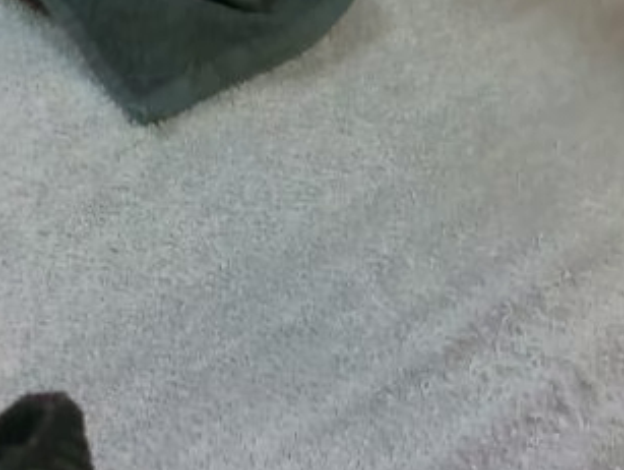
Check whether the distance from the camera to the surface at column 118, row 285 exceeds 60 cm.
no
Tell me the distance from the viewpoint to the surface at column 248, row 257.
The distance from the camera to the surface at column 248, row 257 is 49.8 cm.
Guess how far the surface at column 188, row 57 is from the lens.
The surface at column 188, row 57 has a depth from the camera of 54.2 cm.
